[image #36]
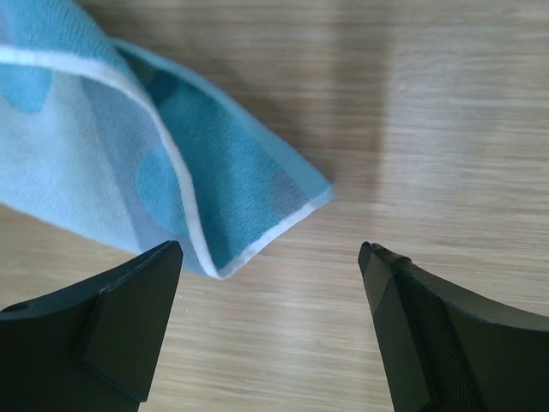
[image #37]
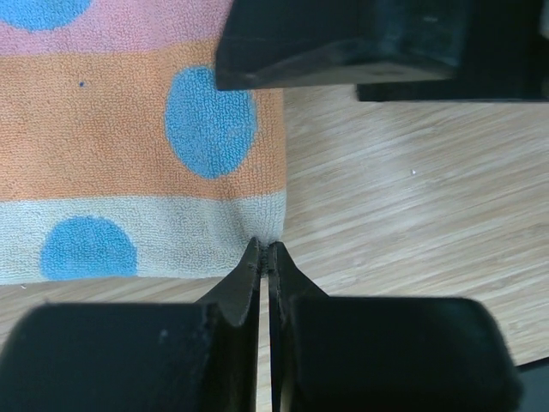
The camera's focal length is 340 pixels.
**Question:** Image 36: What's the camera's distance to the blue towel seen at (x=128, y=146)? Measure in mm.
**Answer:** Approximately 153 millimetres.

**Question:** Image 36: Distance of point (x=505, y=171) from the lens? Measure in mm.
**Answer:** I'd estimate 158 millimetres.

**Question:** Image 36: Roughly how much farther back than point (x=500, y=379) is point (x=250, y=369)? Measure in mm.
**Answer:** 194 millimetres farther.

